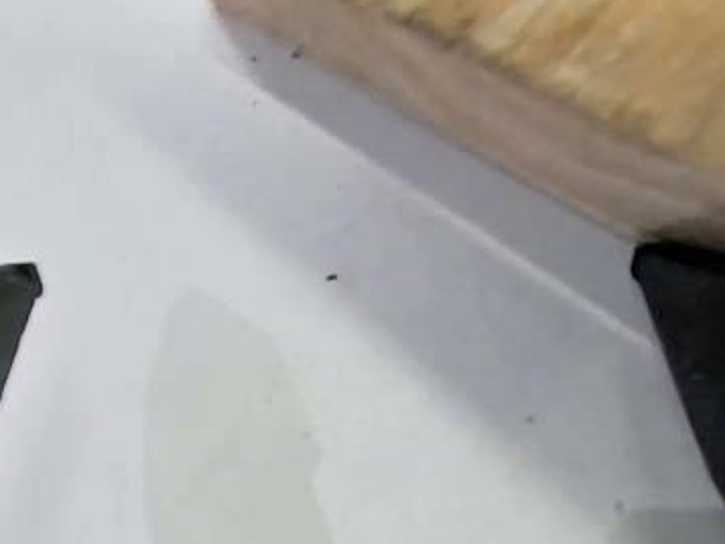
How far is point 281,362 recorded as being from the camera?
0.374 ft

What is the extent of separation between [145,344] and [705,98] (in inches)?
4.01

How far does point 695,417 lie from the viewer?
81mm

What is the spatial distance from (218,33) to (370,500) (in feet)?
0.40

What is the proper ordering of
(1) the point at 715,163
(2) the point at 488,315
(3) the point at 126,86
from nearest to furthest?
1. (1) the point at 715,163
2. (2) the point at 488,315
3. (3) the point at 126,86

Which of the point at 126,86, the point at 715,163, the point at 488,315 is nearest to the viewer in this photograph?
the point at 715,163

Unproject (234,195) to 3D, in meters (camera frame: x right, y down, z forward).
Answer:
(-0.028, -0.017, 0.134)

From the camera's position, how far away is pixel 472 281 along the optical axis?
11.4 centimetres

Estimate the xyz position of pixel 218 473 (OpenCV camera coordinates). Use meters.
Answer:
(-0.025, 0.035, 0.107)

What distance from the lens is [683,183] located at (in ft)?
0.27

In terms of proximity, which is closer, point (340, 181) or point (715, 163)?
point (715, 163)

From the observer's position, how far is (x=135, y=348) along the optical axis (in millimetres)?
121

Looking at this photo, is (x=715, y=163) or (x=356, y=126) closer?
(x=715, y=163)

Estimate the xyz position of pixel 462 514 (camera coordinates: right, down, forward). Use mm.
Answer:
(15, 37, 97)

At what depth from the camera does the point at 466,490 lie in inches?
3.89

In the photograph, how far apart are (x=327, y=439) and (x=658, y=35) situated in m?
0.08

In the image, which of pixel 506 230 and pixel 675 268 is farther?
pixel 506 230

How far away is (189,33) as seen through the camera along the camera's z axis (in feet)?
0.53

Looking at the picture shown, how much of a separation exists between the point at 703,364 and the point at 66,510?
10.4 centimetres

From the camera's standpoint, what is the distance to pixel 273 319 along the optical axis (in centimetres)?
11.8

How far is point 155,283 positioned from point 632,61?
95 mm

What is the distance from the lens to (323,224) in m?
0.13

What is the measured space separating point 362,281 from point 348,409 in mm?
25
